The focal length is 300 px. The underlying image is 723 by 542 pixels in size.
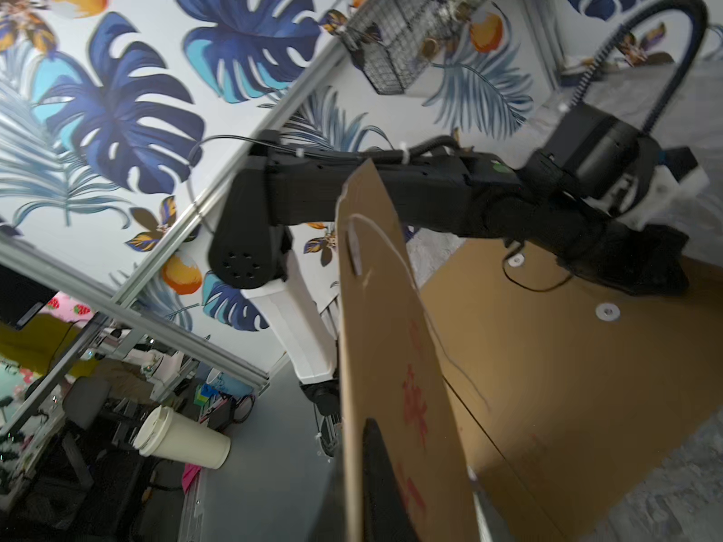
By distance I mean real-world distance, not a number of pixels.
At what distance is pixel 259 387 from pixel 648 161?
2.738 ft

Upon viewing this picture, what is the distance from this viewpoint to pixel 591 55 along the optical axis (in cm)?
64.5

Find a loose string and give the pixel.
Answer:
[411, 281]

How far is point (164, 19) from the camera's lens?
1.577 ft

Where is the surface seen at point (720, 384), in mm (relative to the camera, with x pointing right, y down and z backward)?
(342, 101, -289)

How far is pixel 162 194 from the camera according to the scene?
582mm

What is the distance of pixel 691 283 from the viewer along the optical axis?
34.3 cm

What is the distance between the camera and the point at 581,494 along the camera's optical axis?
0.310 metres

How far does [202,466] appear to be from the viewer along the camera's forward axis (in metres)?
0.720

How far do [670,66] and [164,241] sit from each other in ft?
3.217

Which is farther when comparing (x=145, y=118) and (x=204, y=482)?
(x=204, y=482)

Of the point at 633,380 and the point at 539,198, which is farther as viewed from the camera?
the point at 633,380

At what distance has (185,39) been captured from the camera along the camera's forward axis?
498 mm

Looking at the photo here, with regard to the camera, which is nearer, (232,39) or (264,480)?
(232,39)

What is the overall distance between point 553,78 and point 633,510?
0.792m

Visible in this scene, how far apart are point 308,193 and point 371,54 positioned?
456 millimetres

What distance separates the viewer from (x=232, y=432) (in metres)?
0.773

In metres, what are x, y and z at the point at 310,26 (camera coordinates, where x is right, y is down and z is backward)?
(-0.093, -0.413, -0.541)
